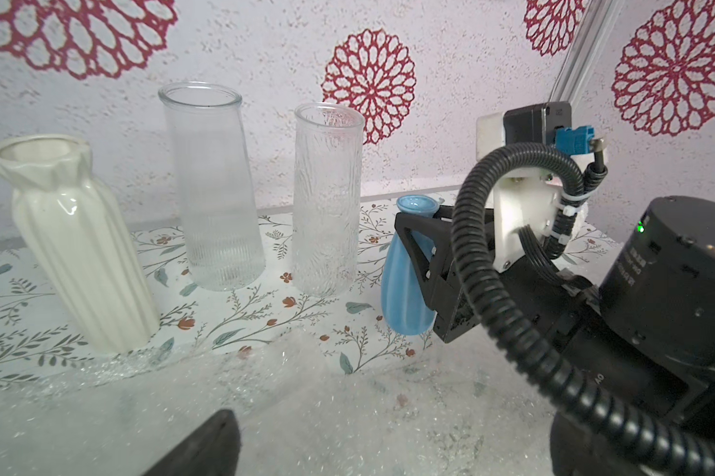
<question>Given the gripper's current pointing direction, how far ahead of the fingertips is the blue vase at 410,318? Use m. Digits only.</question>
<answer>0.182</answer>
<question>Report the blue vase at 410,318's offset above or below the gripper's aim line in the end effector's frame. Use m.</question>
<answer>0.111 down</answer>
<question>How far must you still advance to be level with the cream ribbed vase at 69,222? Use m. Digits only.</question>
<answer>0.138</answer>
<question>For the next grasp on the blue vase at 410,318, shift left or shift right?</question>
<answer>right</answer>
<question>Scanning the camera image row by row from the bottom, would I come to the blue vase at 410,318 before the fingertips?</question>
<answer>no</answer>
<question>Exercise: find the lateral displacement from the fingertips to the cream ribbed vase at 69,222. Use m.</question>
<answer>0.222 left</answer>
